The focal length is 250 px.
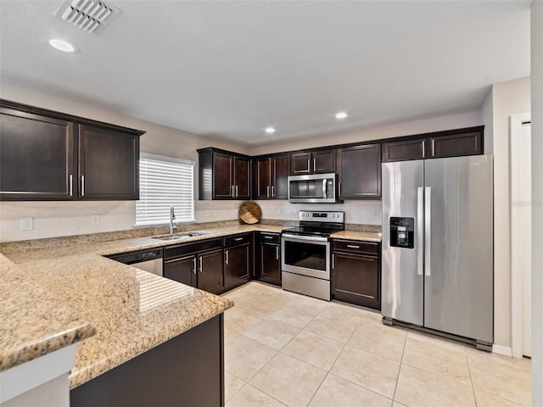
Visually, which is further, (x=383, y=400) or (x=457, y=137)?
(x=457, y=137)

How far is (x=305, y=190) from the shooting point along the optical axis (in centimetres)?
410

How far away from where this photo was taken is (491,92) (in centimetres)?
239

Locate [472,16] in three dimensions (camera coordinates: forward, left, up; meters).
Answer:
(1.52, -1.22, 1.14)

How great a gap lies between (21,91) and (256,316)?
3.34m

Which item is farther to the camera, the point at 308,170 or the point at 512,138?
the point at 308,170

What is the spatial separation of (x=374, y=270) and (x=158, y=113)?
3322mm

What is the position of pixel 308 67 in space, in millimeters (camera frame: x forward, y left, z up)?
(2072, -307, 1132)

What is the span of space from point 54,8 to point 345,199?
3534 millimetres

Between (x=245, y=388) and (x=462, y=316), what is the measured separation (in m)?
2.16

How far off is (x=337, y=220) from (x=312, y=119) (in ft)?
5.34

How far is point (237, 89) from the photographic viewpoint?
2457 mm

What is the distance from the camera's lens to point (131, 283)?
56.4 inches

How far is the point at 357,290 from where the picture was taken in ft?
10.7

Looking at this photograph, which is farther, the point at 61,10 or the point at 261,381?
the point at 261,381

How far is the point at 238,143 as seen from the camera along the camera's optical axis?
4715 millimetres

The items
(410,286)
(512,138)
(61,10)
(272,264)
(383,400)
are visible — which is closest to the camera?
(61,10)

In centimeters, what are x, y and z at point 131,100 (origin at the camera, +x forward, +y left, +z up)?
(268, 150, 111)

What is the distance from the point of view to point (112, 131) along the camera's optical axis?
8.77ft

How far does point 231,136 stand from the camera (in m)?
4.23

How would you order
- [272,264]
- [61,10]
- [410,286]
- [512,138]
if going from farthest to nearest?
[272,264]
[410,286]
[512,138]
[61,10]

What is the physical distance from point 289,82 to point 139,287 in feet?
6.78

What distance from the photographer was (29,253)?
2291 millimetres
